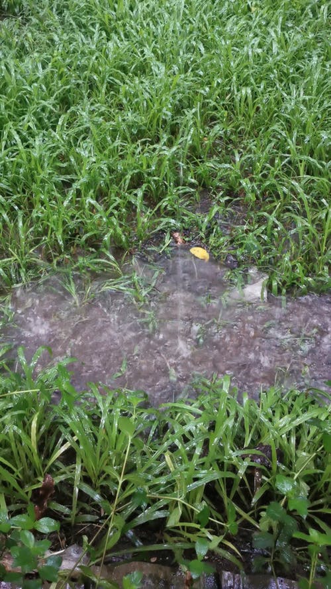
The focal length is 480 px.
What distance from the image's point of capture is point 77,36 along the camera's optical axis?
12.8 ft

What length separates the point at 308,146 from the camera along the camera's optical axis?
3.16 metres

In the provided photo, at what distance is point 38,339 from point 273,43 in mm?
2950

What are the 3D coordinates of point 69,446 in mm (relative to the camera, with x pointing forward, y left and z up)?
(2000, 399, -631)

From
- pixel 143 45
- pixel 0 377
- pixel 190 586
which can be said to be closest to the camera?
pixel 190 586

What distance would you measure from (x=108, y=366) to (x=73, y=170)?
4.71 feet

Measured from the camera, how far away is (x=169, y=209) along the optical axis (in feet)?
10.0

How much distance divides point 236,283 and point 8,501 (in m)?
1.59

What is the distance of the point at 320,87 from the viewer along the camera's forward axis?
3506 millimetres

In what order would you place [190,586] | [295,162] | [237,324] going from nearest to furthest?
[190,586] < [237,324] < [295,162]

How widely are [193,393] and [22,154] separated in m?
1.84

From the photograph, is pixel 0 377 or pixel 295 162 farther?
pixel 295 162

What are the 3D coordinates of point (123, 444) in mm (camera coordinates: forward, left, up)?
(1916, 167, -594)

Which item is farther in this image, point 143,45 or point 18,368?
point 143,45

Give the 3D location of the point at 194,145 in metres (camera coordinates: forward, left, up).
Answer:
(3.29, -0.20, 1.02)

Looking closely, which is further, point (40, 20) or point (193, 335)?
point (40, 20)

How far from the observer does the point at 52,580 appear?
1.43 metres

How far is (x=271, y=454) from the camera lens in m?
1.92

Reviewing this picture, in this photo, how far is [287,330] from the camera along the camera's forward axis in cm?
254

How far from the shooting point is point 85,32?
4059 mm

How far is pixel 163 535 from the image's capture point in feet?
5.91

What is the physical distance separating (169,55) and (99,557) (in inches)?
136

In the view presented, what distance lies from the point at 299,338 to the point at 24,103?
8.33ft
